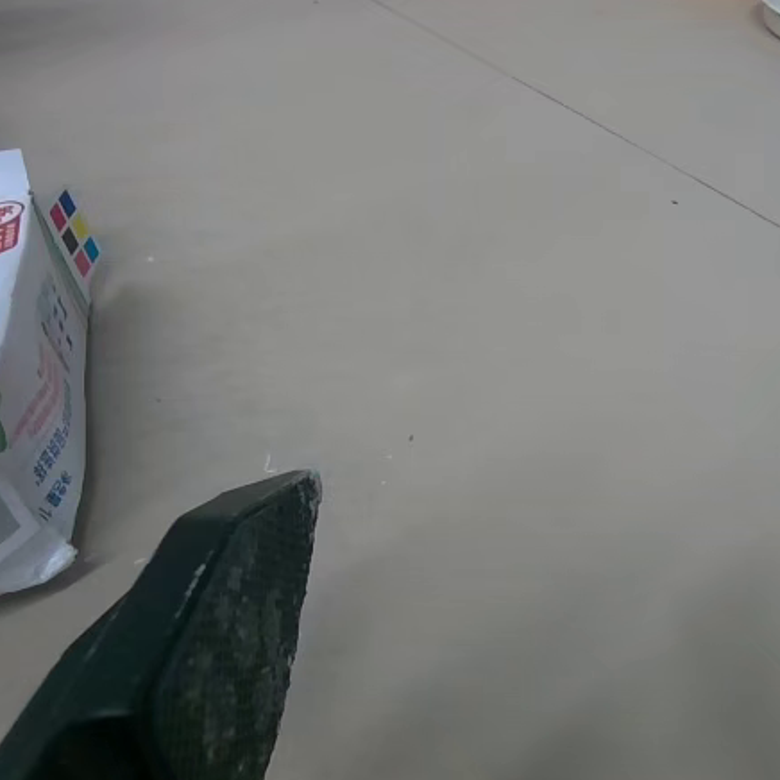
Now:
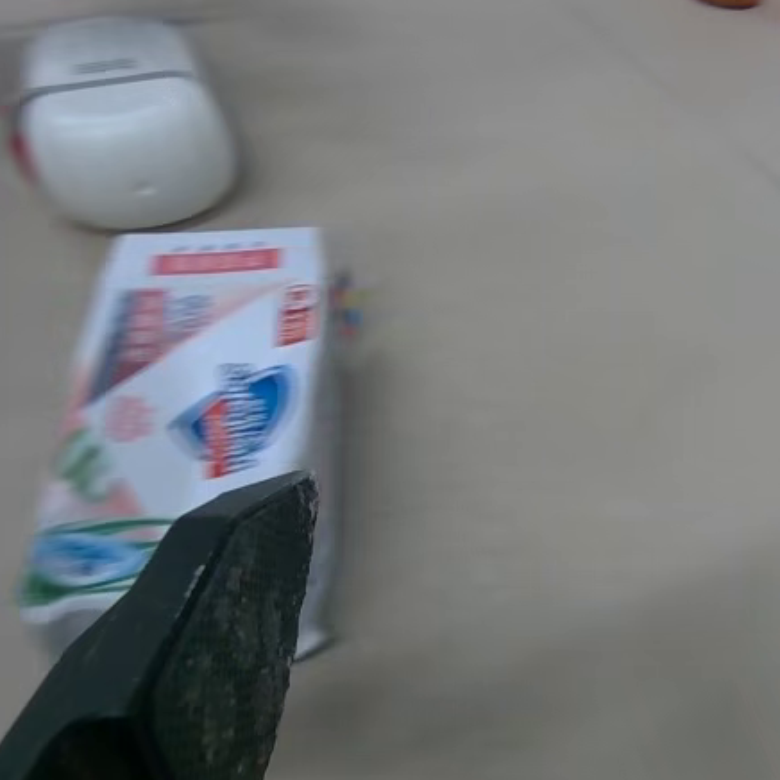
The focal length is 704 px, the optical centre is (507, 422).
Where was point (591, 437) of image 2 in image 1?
[364, 323]
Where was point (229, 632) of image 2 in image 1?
on the gripper
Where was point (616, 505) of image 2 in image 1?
[393, 375]
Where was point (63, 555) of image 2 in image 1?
out of view
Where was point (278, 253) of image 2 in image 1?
out of view
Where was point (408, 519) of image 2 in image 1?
[169, 428]
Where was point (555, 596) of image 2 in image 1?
[334, 466]
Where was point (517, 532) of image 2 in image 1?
[291, 418]
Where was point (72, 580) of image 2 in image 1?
out of view
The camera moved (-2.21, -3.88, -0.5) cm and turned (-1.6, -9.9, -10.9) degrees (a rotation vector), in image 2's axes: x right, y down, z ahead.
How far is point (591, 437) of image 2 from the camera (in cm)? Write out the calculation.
Match in image 1: (364, 323)
Lens distortion: small
With the camera's turn undone = (364, 323) rotated by (1.6, 9.9, 10.9) degrees = (509, 291)
Disparity in y = 291 - 437 = -146 px
Pixels from centre = 291 - 422 = -131 px
Depth = (focal length * move down - pixels from centre * move ahead) / disparity = (704 * (-3.88) - (-131) * (-0.5)) / (-146) = (-2731.52 - 65.5) / (-146) = -2797.02 / (-146) = 19.2 cm
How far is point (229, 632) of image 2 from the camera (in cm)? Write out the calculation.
Match in image 1: it moves with the camera, so can't triangulate
Estimated depth: about 6.9 cm
